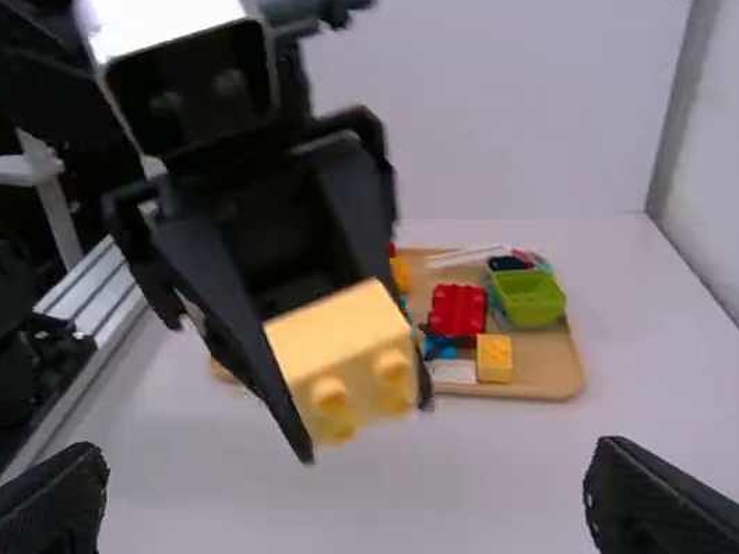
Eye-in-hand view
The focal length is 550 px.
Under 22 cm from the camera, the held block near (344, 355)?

yes

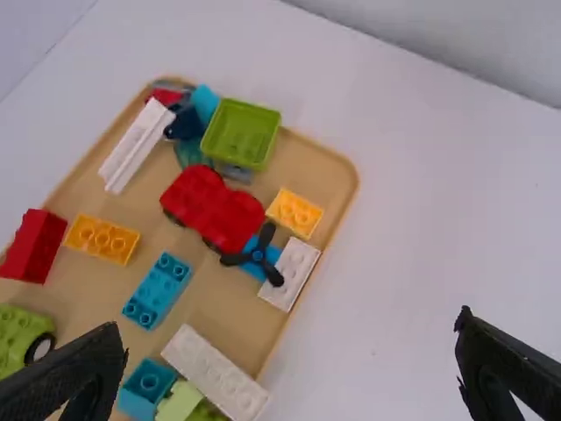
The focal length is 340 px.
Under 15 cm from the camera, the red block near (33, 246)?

no

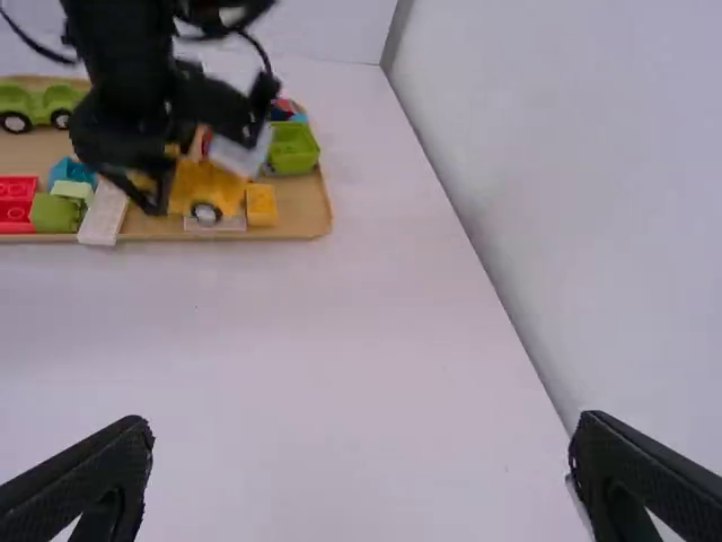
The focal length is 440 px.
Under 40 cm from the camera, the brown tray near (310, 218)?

no

